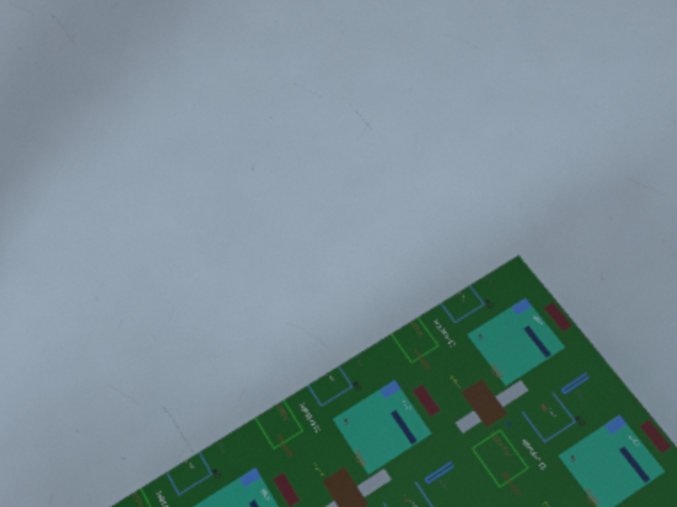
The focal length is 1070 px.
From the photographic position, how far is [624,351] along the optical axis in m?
0.58

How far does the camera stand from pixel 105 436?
2.039 ft

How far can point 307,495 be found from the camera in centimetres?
52.0

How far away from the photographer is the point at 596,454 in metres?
0.50

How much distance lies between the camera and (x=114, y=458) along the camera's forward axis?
61.3 cm

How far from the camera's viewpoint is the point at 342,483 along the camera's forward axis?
520 mm
